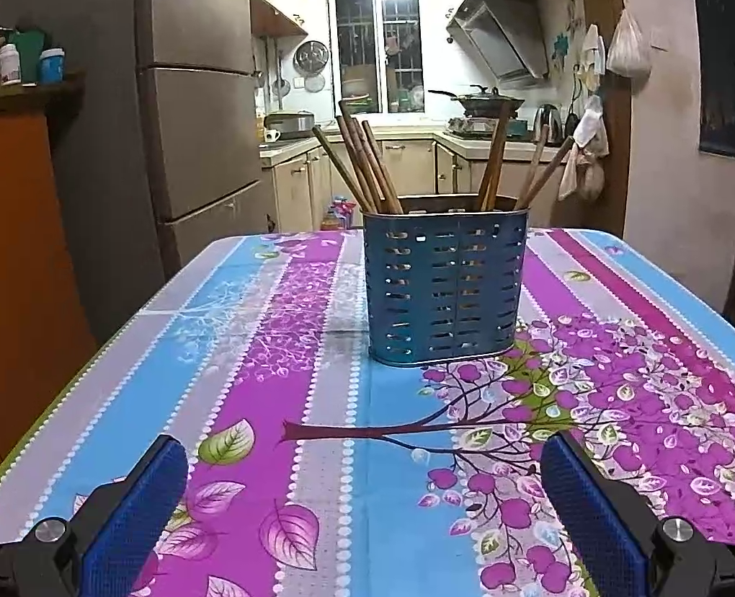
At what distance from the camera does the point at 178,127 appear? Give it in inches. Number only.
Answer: 35.0
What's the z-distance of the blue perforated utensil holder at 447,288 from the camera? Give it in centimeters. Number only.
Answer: 38.3
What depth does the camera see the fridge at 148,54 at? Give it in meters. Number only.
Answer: 0.758
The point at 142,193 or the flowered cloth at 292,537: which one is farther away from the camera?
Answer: point at 142,193
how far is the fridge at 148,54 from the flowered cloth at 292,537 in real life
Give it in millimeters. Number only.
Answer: 944
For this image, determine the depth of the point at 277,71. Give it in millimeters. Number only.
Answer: 3269
